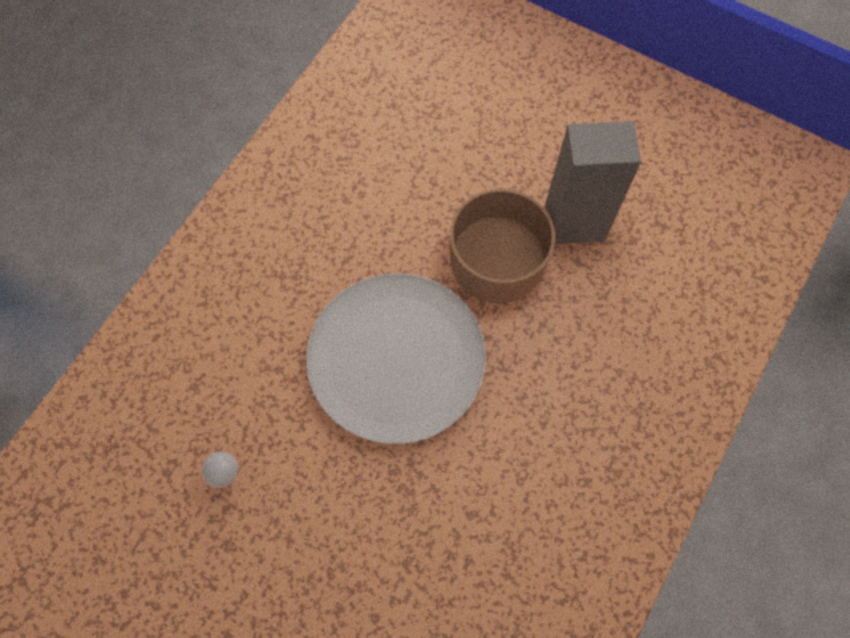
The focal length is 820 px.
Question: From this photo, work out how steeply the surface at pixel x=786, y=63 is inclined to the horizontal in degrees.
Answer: Around 90°

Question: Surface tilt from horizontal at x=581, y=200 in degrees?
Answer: Around 90°

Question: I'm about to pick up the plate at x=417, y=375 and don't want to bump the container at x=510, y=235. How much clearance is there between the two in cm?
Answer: Around 1.8 centimeters

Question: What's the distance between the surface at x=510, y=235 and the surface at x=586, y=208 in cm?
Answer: Around 12.5 centimeters

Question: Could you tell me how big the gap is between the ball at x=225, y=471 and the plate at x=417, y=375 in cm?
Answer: Around 12.0 centimeters

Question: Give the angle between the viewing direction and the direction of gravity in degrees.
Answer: Around 21°

